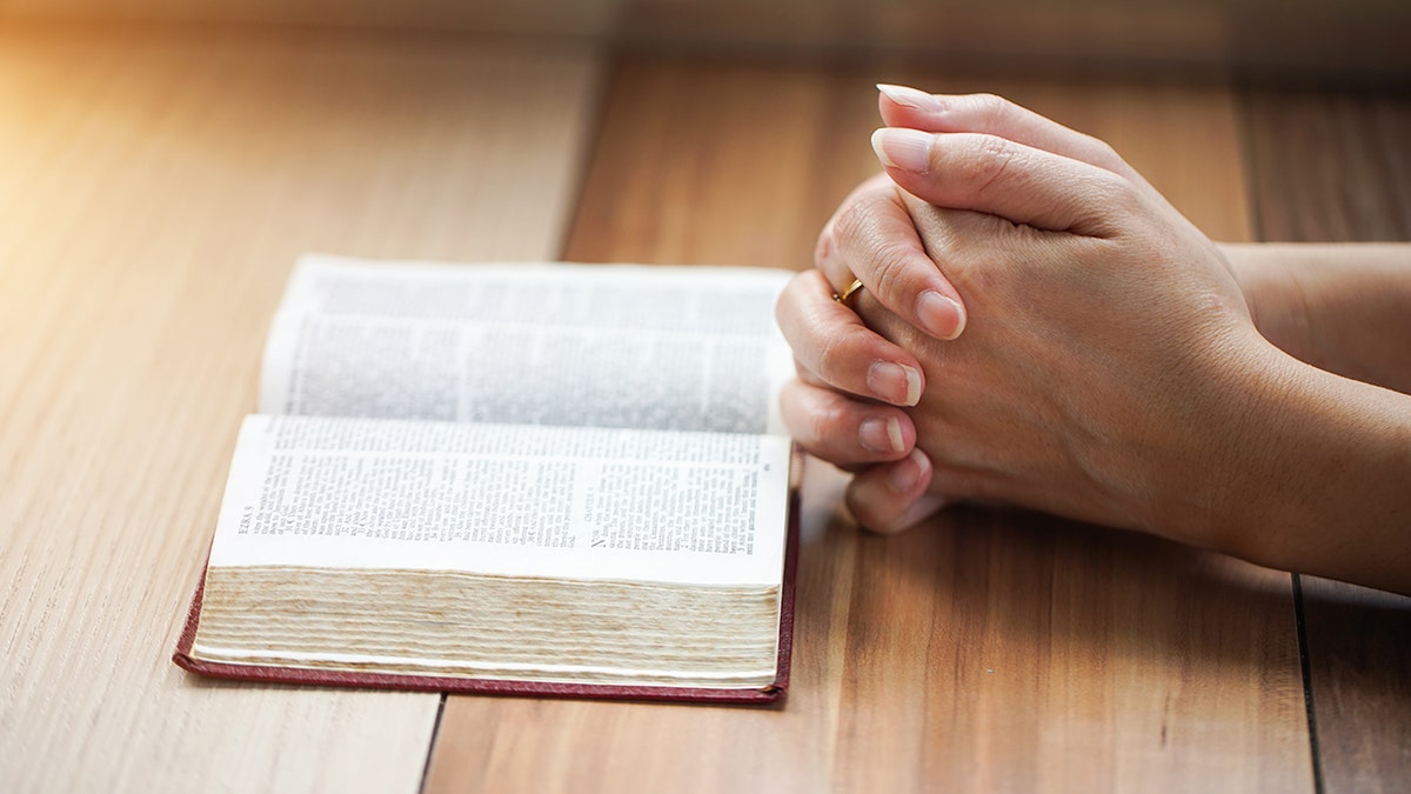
Looking from the camera, how much further away is point 329,133 than point 111,647 (centimeters)? Roughly is fine.
19
Work out how far the book is from the camera's viewpoint. (Unit: centimeters) Roughly is fine.
57
How far is point 1145,97 from me, looking through this camera (centimeters)? Roughly is fine.
75
What depth would a depth sensor at the camera report for point 881,616 (centimeters)? Roughly is fine.
57
